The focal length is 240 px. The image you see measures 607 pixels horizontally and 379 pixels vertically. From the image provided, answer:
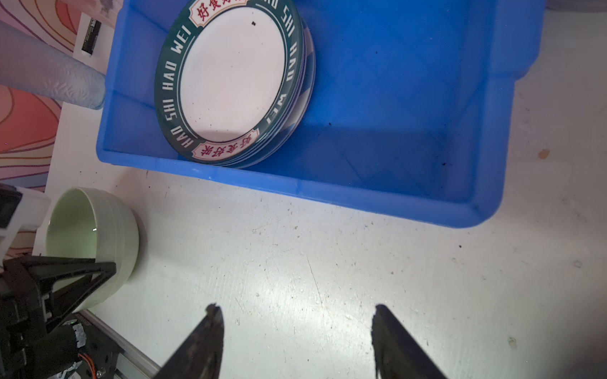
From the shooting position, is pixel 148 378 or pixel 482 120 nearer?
pixel 482 120

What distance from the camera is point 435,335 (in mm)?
208

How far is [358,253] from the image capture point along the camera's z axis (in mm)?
238

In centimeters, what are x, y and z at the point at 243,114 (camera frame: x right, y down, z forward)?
(-6.7, -7.8, 26.2)

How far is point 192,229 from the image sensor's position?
1.068 ft

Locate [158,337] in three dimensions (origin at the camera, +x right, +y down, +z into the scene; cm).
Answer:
(-20.2, 19.3, 33.5)

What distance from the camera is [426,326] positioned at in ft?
0.693

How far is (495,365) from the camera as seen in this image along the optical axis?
19.2cm

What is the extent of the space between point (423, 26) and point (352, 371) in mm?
310

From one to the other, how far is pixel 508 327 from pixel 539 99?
167mm

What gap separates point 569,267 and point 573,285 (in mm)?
12

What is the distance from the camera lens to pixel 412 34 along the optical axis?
22.6cm

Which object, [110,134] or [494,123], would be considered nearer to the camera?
[494,123]

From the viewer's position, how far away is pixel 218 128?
0.896 feet

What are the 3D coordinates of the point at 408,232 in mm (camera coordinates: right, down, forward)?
(95, 36, 222)

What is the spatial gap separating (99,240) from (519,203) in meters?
0.439

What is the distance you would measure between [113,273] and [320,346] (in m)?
0.264

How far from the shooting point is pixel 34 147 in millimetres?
526

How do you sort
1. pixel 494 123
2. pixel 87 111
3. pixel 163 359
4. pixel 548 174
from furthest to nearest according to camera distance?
pixel 87 111 → pixel 163 359 → pixel 548 174 → pixel 494 123

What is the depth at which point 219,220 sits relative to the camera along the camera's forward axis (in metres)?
0.308

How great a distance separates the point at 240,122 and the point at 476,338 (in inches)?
11.10

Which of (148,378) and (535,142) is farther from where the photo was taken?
(148,378)

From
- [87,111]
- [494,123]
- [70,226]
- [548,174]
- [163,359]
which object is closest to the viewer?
[494,123]
